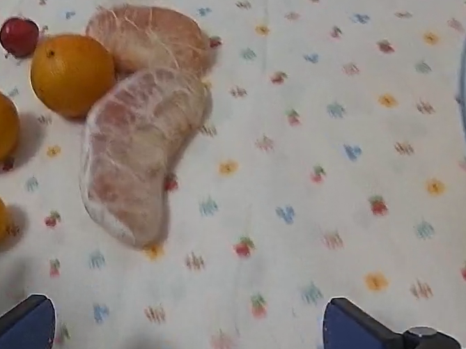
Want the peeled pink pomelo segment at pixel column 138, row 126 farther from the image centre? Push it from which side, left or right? Right.
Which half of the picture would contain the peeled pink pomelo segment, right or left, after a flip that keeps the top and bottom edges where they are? Right.
